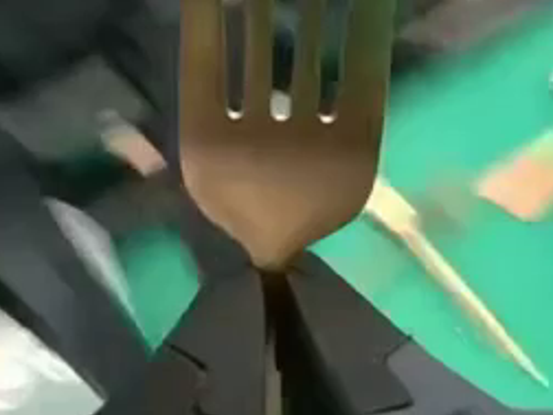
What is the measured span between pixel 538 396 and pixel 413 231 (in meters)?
0.144

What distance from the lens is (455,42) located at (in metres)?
0.667

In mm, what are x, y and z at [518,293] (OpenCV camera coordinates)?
(152, 53, 478)

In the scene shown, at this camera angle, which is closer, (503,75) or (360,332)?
(360,332)

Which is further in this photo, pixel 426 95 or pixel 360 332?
pixel 426 95

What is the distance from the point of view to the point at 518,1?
68.7cm

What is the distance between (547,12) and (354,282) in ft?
1.111

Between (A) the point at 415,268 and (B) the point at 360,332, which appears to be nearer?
(B) the point at 360,332

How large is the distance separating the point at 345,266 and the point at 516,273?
113 mm

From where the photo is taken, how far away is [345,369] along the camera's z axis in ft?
0.236

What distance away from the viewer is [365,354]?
75mm

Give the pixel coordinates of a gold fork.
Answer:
[281, 176]

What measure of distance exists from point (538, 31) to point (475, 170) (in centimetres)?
17.9

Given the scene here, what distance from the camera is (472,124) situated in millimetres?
597

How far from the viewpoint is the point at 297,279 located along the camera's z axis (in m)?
0.095

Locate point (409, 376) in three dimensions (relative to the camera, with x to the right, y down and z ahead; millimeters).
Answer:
(12, 16, 71)

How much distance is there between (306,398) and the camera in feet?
0.264

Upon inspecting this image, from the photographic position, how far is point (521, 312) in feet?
1.534
